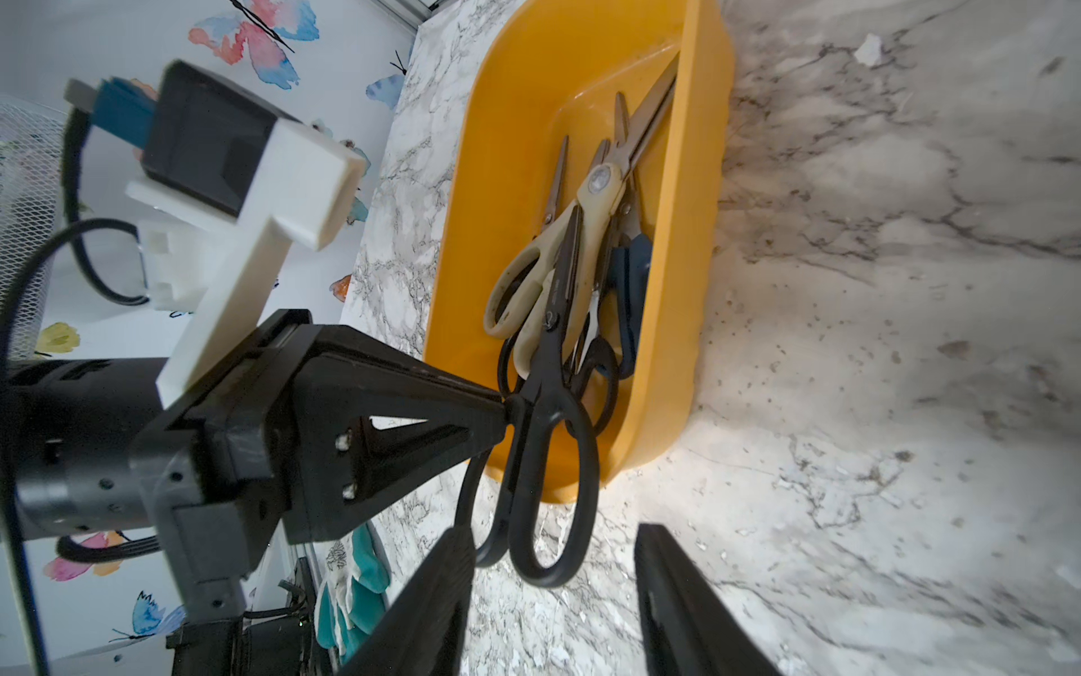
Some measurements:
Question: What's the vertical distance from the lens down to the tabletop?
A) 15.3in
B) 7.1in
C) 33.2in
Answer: B

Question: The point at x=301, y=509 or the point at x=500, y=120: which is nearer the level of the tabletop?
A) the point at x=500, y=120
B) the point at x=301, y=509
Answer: A

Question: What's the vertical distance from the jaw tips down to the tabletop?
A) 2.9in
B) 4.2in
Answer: B

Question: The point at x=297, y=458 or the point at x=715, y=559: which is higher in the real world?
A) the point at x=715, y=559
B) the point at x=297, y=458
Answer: B

